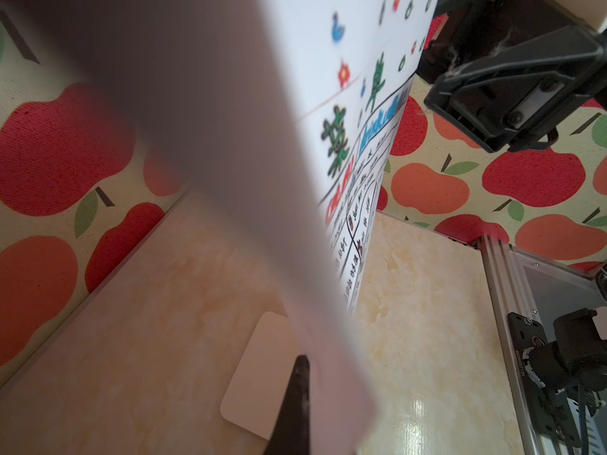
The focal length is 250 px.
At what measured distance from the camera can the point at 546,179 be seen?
0.544 meters

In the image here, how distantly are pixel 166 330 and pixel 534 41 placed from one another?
48.2 centimetres

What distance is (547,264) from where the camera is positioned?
66.0cm

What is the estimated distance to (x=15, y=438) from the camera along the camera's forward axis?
301 millimetres

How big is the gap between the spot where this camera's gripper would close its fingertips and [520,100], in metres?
0.169

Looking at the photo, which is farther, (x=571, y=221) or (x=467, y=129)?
(x=571, y=221)

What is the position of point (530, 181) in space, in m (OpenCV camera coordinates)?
(0.509, -0.096, 0.557)

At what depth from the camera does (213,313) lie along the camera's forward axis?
16.66 inches

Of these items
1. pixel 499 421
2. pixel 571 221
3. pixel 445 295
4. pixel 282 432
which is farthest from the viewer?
pixel 571 221

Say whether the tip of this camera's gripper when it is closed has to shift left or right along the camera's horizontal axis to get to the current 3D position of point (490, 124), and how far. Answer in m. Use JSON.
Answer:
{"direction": "right", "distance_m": 0.110}

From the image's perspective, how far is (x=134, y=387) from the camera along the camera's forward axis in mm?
348

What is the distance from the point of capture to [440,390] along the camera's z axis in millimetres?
420

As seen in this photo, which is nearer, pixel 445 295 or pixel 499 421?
pixel 499 421

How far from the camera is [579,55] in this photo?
11.6 cm

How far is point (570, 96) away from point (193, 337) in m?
0.465

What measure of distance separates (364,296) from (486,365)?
0.245m

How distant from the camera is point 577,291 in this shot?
62.4 cm

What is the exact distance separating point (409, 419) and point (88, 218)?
22.06 inches

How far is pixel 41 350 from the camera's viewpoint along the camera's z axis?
36.1 cm

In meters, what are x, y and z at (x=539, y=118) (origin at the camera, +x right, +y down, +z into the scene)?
(0.132, -0.057, 0.139)

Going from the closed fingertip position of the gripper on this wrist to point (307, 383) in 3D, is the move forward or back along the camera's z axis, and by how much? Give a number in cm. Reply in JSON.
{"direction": "back", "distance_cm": 1.8}

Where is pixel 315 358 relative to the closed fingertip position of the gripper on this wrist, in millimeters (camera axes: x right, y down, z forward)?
(3, 1, 8)

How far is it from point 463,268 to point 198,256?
0.585 meters

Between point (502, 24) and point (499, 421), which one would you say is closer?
point (502, 24)

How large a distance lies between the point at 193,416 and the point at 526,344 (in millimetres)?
602

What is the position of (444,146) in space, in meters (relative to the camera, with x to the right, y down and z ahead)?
(0.317, -0.171, 0.561)

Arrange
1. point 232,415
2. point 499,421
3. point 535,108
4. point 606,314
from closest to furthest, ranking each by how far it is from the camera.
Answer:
point 535,108, point 232,415, point 606,314, point 499,421
